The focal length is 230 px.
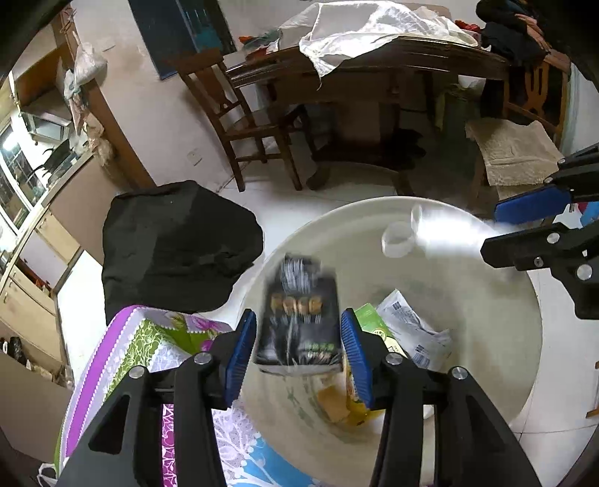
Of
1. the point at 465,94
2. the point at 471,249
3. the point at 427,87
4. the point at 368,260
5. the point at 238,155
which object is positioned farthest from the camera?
the point at 238,155

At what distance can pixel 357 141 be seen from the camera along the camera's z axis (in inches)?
39.82

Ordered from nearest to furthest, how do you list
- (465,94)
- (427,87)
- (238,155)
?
(465,94) → (427,87) → (238,155)

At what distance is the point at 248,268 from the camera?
97.2 centimetres

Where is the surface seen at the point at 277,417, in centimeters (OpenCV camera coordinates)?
(-1.5, 12.0, 13.9)

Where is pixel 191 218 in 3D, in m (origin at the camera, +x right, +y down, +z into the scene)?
(-0.452, -0.151, 0.888)

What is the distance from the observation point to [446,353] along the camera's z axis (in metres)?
0.24

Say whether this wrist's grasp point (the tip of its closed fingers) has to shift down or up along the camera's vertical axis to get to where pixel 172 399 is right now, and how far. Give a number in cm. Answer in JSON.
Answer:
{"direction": "down", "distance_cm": 1.8}

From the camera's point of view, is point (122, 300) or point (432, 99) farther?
point (432, 99)

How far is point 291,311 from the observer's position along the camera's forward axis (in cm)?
11.2

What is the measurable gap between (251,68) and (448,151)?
1.16 metres

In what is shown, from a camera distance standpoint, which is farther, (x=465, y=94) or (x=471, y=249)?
(x=465, y=94)

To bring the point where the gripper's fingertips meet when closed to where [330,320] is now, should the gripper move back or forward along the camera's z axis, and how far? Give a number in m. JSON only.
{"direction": "back", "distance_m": 0.023}

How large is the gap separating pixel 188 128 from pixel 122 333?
4.201 ft

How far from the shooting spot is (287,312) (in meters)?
0.11

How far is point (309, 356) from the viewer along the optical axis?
0.322 ft

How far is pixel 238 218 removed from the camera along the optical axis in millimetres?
1064

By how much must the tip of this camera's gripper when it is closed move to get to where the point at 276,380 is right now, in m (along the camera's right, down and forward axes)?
(-0.019, 0.080, 0.056)

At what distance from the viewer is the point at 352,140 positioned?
1.03 metres

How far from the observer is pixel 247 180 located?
143.9cm

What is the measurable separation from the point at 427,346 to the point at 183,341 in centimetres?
37.2

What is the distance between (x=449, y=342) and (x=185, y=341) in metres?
0.40

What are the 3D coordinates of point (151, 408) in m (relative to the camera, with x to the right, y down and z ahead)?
(-0.049, 0.052, 0.052)

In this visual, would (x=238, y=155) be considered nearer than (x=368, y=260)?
No

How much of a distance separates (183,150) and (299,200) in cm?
76.2

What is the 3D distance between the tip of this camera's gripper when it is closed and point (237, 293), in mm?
834

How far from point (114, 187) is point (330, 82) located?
130.9cm
